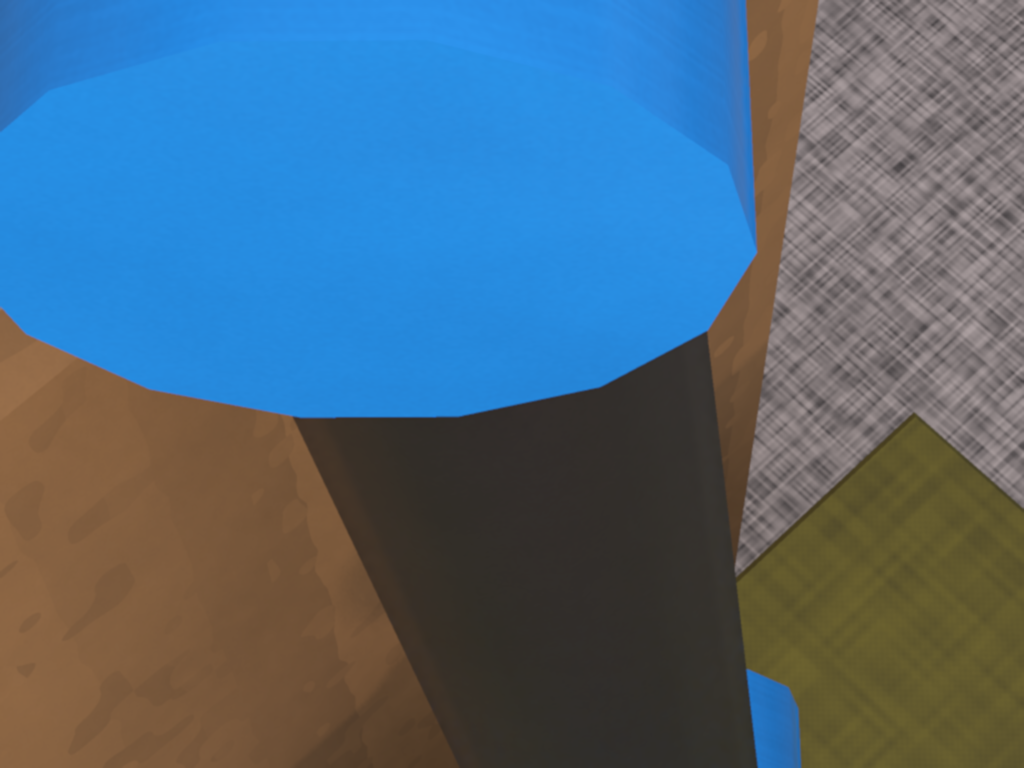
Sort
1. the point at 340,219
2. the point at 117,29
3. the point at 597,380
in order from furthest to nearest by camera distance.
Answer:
the point at 597,380 → the point at 340,219 → the point at 117,29

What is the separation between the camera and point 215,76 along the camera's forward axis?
211mm

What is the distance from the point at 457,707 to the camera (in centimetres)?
41.6

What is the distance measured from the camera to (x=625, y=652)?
38.7cm

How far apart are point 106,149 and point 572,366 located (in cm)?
6.0

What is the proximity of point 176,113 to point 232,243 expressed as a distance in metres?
0.023

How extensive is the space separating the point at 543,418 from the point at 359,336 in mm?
55

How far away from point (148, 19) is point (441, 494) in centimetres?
12.2

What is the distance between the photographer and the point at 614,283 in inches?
9.64

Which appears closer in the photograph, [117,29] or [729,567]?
[117,29]

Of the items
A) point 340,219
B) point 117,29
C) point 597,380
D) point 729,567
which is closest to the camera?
point 117,29

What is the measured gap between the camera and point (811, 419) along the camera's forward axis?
1656 mm

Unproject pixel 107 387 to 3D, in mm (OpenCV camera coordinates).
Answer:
(-87, 1, 554)

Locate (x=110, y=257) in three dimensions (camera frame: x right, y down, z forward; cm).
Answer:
(-3.7, -1.2, 24.0)

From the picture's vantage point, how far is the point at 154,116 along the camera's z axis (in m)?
0.217

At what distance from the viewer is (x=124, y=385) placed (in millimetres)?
559

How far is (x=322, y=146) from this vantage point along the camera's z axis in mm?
222

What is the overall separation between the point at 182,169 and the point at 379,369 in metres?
0.043

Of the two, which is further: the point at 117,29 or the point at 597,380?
the point at 597,380

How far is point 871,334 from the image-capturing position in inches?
66.17

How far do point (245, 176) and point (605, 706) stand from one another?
19.3 cm

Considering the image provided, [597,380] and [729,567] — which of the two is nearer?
[597,380]

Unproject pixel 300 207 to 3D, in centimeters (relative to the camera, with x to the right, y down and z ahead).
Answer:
(-1.9, -1.6, 23.1)
